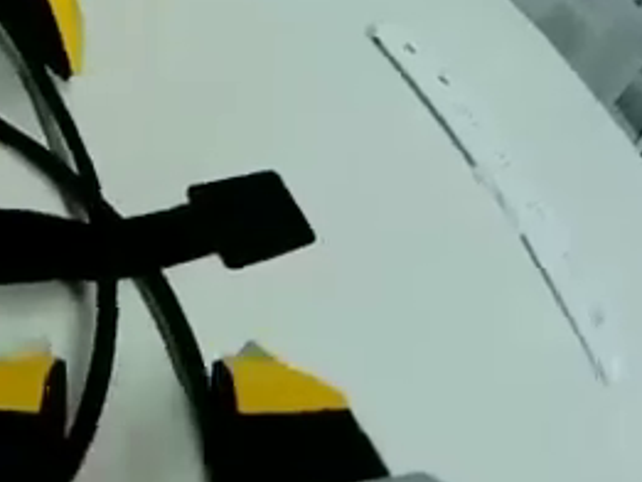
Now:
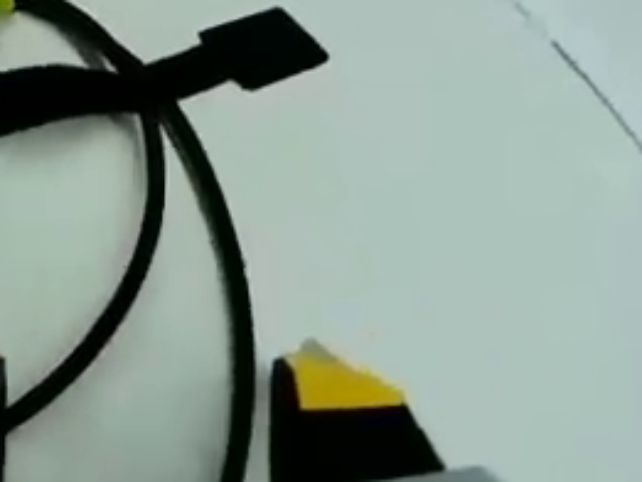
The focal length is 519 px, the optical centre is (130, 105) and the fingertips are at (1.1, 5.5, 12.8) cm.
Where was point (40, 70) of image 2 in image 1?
[6, 213]
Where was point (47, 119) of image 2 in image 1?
[10, 277]
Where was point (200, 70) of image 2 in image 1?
[184, 235]
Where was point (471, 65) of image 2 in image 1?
[446, 256]
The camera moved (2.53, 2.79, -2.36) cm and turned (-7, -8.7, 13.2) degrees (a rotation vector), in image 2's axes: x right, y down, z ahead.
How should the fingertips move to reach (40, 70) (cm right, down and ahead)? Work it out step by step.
Same point in image 1: (6, 213)
Lens distortion: small
Corrected for the turn = (6, 213) rotated by (7, 8.7, -13.2) degrees = (107, 162)
Shift in y = 162 - 70 = 92 px
Pixels from centre = 162 - 105 = 57 px
Depth = (focal length * move down - pixels from centre * move ahead) / shift = (519 * 2.79 - 57 * (-2.36)) / 92 = (1448.01 - (-134.52)) / 92 = 1582.53 / 92 = 17.2 cm
Right of the camera = (x - centre x) * depth / focal length = (40 - 130) * 17.2 / 519 = -3.0 cm
Down from the camera = (y - centre y) * depth / focal length = (70 - 105) * 17.2 / 519 = -1.2 cm
Offset = (right, down, depth) - fingertips = (-3.0, -1.2, 17.2) - (1.1, 5.5, 12.8) = (-4.1, -6.7, 4.4) cm
Between the fingers? no
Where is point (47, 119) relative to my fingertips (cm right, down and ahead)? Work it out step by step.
Same point in image 1: (10, 277)
Lens distortion: too large to triangulate
Estimated depth: about 16.6 cm
Right of the camera = (x - centre x) * depth / focal length = (47 - 130) * 16.6 / 519 = -2.7 cm
Down from the camera = (y - centre y) * depth / focal length = (119 - 105) * 16.6 / 519 = 0.4 cm
Offset = (right, down, depth) - fingertips = (-2.7, 0.4, 16.6) - (1.1, 5.5, 12.8) = (-3.8, -5.1, 3.8) cm
Between the fingers? no
